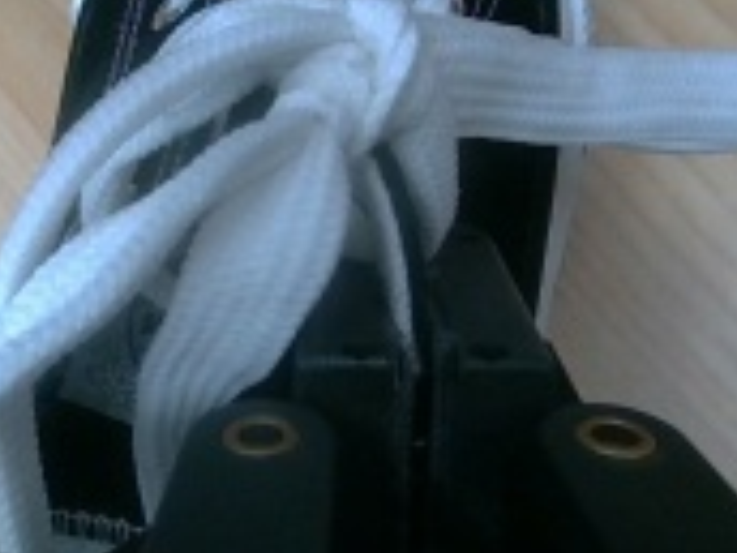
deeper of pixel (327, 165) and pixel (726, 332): Pixel (726, 332).
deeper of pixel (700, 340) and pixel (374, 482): Pixel (700, 340).
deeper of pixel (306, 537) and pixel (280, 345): Pixel (280, 345).
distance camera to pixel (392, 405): 8.1 cm.
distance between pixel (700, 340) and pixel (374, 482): 12.4 cm.
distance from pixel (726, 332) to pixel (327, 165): 11.9 cm.
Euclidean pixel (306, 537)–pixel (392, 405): 2.1 cm.
